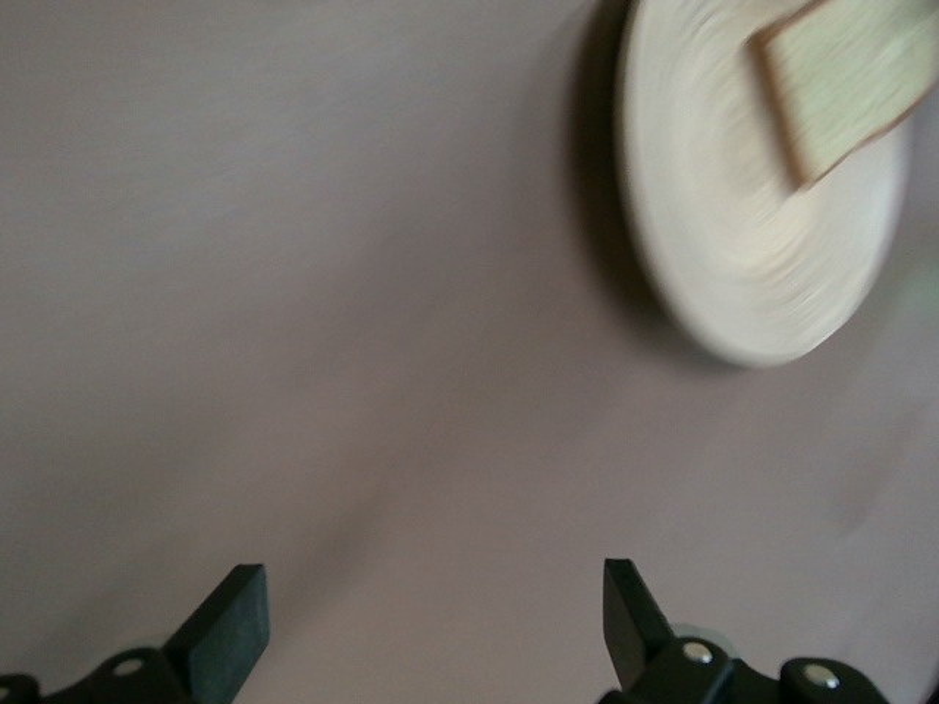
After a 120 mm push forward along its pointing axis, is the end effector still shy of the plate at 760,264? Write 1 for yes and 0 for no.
1
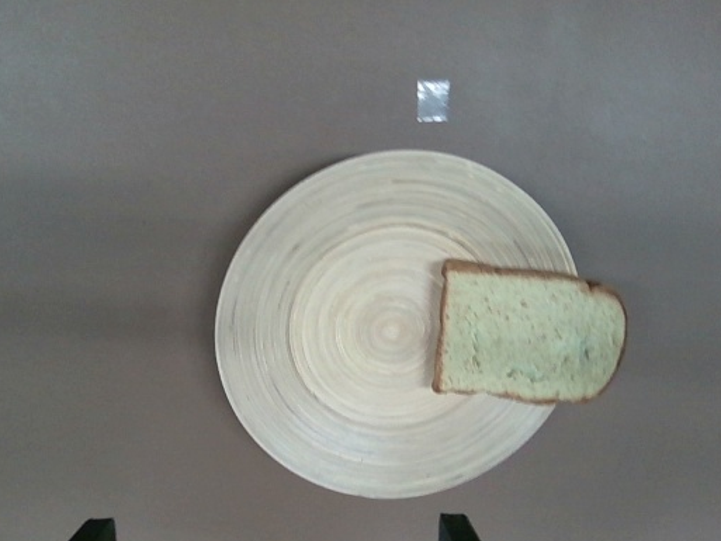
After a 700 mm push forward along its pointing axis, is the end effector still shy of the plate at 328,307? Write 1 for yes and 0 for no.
0
